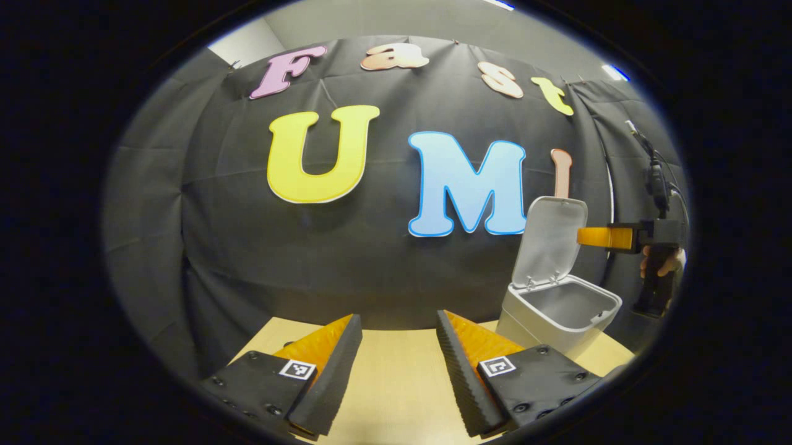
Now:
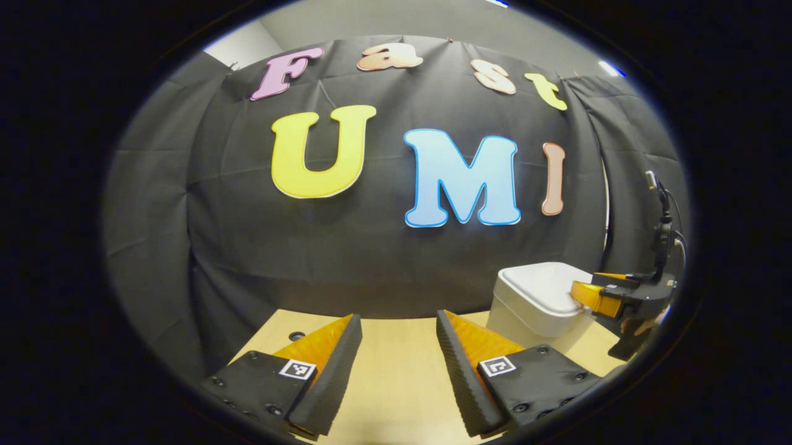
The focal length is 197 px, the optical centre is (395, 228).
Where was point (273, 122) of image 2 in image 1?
[271, 122]
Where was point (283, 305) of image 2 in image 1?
[278, 313]
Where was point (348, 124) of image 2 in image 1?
[349, 125]
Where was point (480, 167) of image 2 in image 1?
[488, 173]
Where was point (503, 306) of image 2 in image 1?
[511, 320]
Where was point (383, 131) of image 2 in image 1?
[386, 133]
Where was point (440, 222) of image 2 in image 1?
[446, 232]
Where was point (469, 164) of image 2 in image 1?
[476, 170]
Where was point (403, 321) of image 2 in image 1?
[403, 332]
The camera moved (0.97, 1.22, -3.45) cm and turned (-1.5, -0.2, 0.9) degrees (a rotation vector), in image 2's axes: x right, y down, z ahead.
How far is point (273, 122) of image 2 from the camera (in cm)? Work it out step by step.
Match in image 1: (271, 122)
Lens distortion: too large to triangulate
Estimated depth ≈ 49.1 cm
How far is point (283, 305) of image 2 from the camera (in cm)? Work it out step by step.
Match in image 1: (278, 313)
Lens distortion: too large to triangulate
Estimated depth ≈ 59.8 cm
